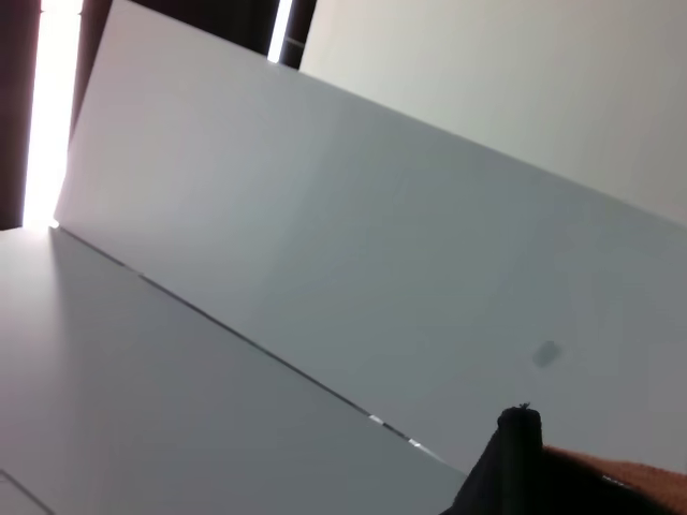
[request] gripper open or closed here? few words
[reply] Can't tell from this view
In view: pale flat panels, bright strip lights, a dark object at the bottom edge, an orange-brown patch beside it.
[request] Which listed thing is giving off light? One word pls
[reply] Lights
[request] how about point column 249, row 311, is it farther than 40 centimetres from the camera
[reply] yes
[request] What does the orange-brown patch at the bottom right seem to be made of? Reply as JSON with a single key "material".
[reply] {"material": "possibly fabric, not certain"}
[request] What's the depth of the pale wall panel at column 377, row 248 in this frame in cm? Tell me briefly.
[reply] It's 79.0 centimetres away.
